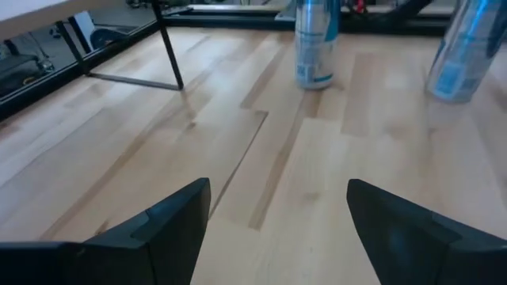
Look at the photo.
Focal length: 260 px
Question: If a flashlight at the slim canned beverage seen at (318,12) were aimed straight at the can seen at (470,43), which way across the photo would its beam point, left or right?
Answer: Right

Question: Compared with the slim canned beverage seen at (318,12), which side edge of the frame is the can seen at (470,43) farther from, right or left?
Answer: Left

